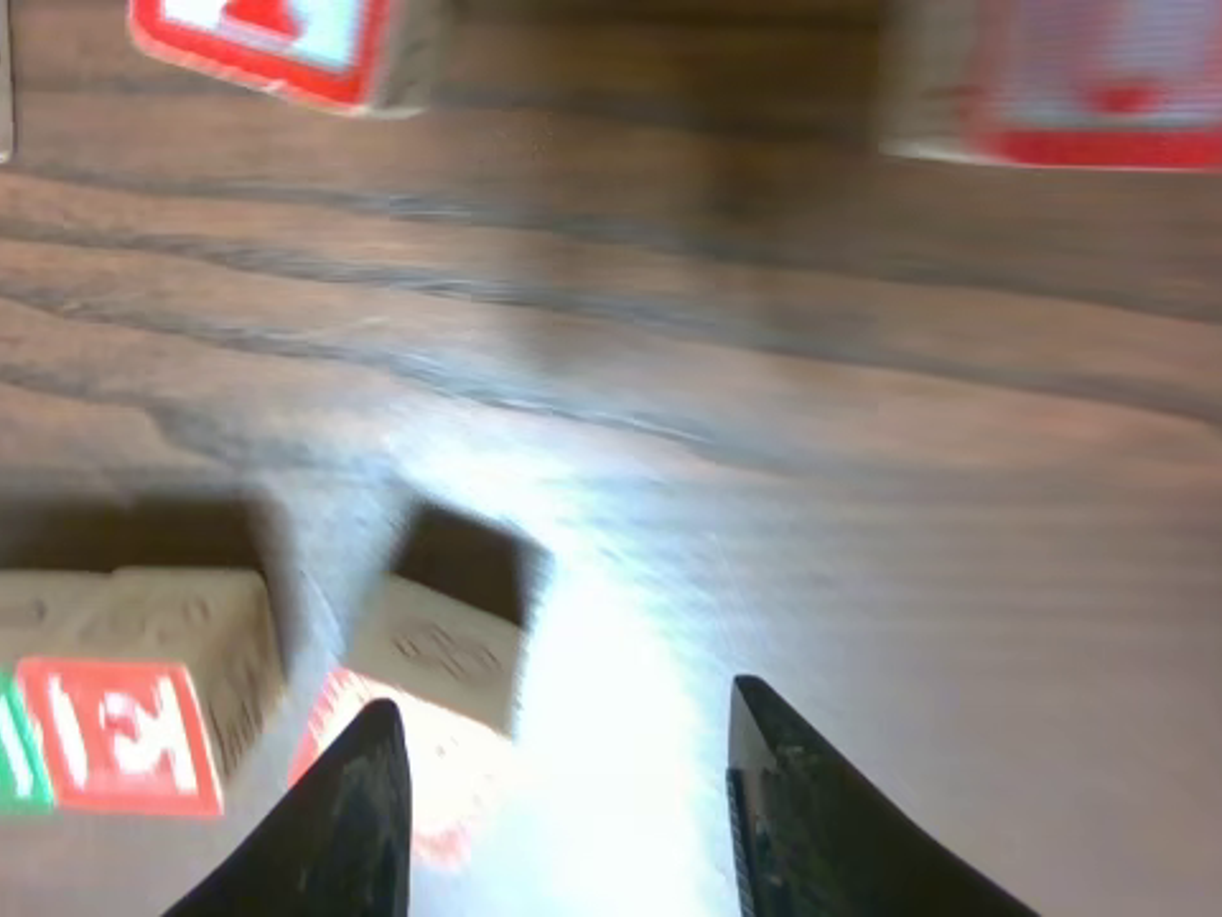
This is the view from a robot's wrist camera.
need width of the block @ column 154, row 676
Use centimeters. 4
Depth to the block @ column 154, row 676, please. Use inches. 5
